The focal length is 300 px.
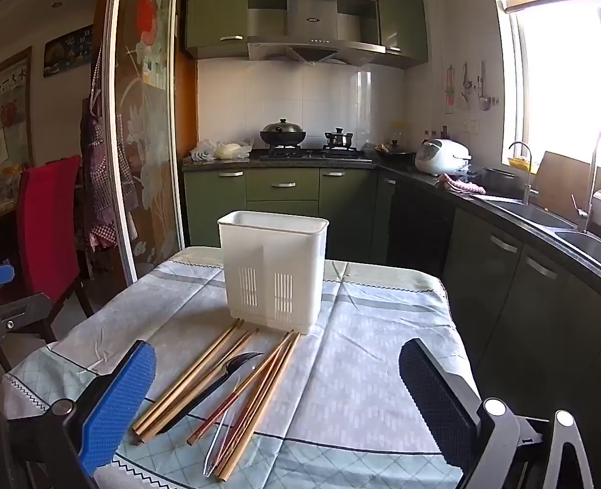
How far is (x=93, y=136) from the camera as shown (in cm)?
98.9

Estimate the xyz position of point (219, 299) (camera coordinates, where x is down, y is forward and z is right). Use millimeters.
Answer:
(94, 495, -139)

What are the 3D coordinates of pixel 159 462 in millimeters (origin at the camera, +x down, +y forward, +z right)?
(210, 208, -132)

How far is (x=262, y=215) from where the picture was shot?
1.416ft

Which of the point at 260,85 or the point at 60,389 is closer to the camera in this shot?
the point at 60,389

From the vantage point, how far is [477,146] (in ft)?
5.118

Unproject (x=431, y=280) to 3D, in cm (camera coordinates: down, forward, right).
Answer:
(7.1, 58.2, 27.6)

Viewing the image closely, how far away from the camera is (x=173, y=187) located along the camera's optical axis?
65.16 inches

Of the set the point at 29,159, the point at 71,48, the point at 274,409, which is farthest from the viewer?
the point at 29,159

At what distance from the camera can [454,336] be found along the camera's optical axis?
0.404 metres

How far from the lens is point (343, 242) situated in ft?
6.804

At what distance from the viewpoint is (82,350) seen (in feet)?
1.105

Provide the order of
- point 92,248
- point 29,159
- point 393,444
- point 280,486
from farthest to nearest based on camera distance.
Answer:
point 29,159 → point 92,248 → point 393,444 → point 280,486

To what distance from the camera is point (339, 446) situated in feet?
0.812

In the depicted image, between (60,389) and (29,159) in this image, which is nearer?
(60,389)

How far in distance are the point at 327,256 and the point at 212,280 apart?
158.0 centimetres

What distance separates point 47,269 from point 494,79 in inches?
95.73

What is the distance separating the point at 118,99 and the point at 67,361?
0.978m

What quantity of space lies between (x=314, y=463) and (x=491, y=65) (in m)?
2.005

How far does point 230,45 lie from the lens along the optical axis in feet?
5.361

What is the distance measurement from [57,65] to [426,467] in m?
3.261

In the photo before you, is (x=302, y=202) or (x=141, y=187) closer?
(x=141, y=187)

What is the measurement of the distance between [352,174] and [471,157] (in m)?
0.810
